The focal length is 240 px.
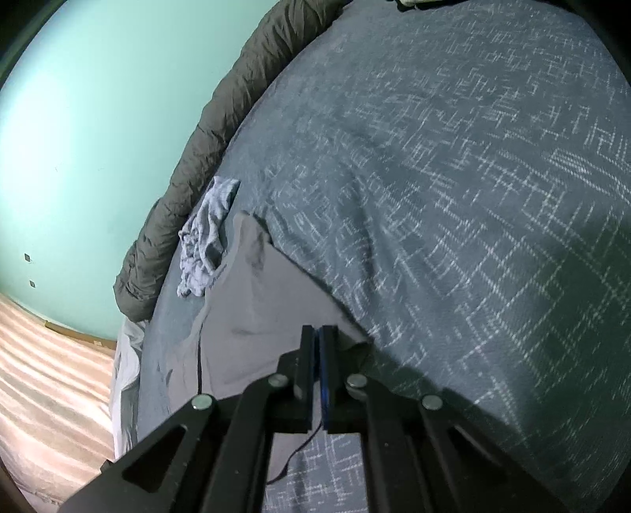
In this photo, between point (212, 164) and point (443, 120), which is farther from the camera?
point (212, 164)

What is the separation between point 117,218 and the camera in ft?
3.064

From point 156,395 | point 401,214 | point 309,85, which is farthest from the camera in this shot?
point 156,395

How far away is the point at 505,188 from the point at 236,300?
22.9 centimetres

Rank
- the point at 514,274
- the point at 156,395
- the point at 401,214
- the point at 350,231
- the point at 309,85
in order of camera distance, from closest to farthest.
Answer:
the point at 514,274, the point at 401,214, the point at 350,231, the point at 309,85, the point at 156,395

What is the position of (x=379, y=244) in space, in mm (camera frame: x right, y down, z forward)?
(33, -14, 124)

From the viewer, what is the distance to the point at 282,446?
0.397ft

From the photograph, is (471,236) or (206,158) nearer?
(471,236)

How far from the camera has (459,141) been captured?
0.097 m

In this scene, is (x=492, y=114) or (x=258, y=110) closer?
(x=492, y=114)

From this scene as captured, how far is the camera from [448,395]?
0.231 feet

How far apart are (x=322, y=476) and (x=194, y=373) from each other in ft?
0.803

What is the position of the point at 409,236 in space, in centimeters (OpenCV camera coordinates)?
(4.5, -1.6, 10.9)

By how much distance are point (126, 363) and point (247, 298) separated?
1305mm

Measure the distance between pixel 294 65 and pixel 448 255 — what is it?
0.693m

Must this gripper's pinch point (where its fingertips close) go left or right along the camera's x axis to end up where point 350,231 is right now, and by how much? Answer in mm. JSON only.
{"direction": "right", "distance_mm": 20}

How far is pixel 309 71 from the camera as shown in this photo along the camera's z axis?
364 millimetres

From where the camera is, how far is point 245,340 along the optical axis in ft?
0.634

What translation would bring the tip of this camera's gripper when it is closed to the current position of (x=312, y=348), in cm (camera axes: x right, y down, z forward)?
(-0.2, -0.2, -2.5)

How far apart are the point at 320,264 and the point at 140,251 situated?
956 mm

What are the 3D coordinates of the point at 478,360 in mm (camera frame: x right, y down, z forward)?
(56, 31, 65)

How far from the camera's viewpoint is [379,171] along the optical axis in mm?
139

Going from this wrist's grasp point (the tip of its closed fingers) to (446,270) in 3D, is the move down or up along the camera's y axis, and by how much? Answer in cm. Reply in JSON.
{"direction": "up", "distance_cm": 3.7}

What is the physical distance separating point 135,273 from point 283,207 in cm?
95.4

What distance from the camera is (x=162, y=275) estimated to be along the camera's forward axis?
84.7 cm

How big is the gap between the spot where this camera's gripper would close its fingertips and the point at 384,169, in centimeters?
10.7

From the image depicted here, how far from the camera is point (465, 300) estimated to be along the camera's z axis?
77mm
